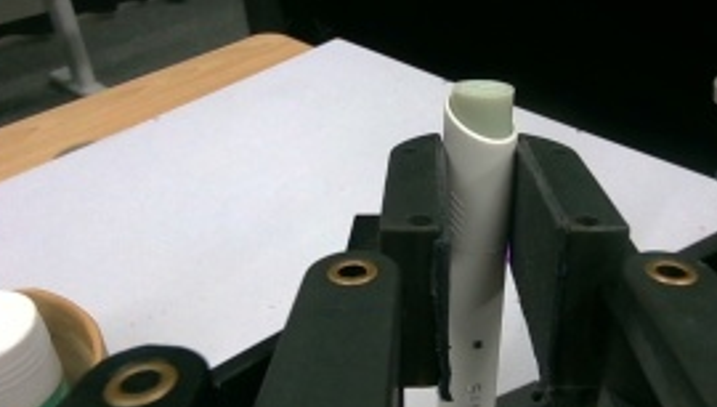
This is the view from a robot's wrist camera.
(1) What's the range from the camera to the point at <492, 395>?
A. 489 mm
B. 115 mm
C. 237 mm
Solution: B
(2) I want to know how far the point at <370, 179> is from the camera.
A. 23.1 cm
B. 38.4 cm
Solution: B
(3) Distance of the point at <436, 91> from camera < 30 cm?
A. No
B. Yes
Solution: A
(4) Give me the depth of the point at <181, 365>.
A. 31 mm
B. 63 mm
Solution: B
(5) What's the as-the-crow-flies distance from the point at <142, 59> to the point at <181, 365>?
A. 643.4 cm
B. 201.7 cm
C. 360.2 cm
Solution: B
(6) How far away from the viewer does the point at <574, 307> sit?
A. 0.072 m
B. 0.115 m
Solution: A
